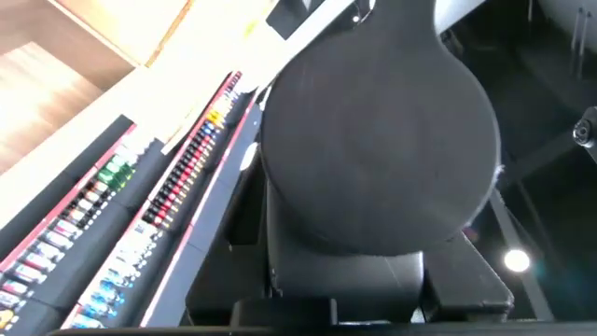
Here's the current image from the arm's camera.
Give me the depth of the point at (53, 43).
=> 68.2 cm
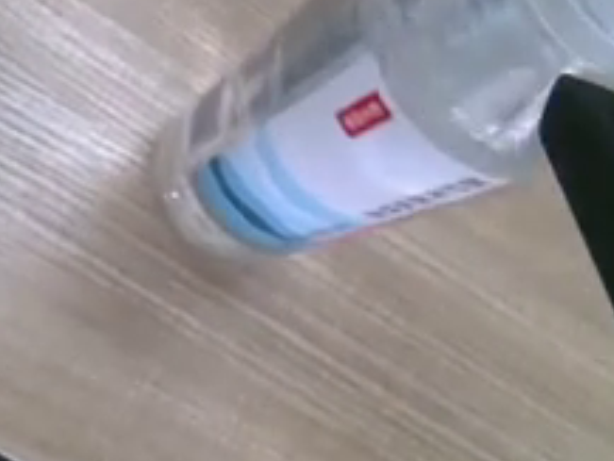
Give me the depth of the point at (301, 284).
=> 33.0 cm
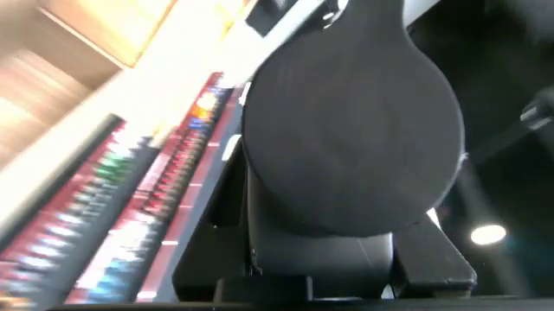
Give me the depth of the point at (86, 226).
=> 59.6 cm
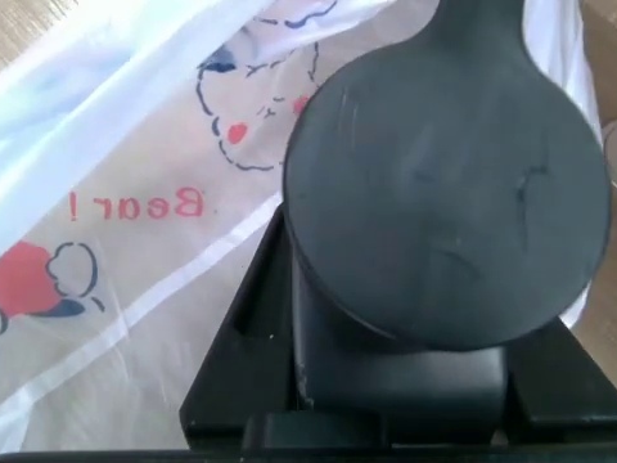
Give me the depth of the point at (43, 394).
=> 20.1 cm
